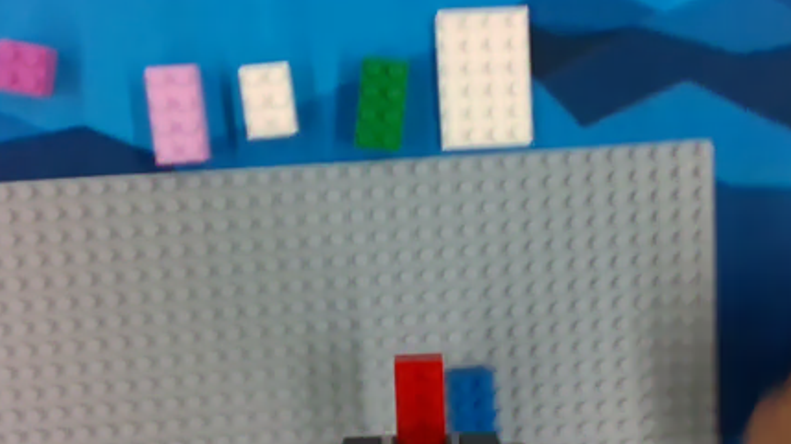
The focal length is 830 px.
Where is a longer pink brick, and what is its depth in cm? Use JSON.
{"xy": [170, 80], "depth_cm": 27.8}
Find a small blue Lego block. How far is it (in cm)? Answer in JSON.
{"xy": [469, 380], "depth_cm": 29.4}
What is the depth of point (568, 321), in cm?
29.9
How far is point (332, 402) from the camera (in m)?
0.300
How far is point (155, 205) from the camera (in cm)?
28.7
